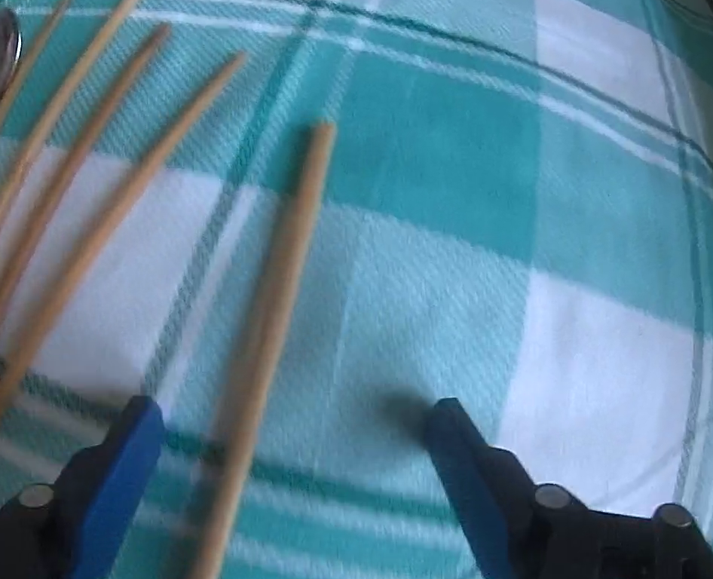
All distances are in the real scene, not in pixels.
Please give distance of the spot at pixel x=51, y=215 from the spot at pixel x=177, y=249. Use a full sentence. The spot at pixel x=51, y=215 and the spot at pixel x=177, y=249 are 0.048 m apart.
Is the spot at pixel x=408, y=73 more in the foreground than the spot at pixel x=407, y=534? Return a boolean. false
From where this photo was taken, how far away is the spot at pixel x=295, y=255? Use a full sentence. The spot at pixel x=295, y=255 lies at roughly 0.134 m from the camera.
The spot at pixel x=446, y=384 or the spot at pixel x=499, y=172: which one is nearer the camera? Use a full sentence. Between the spot at pixel x=499, y=172 and the spot at pixel x=446, y=384, the nearer to the camera turns out to be the spot at pixel x=446, y=384.
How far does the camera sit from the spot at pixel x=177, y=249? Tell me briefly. The spot at pixel x=177, y=249 sits 0.130 m from the camera.
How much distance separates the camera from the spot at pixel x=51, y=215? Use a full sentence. The z-distance from the camera to the spot at pixel x=51, y=215 is 0.127 m.
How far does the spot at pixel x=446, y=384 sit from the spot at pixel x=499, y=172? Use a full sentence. As the crow flies, the spot at pixel x=499, y=172 to the spot at pixel x=446, y=384 is 0.075 m.
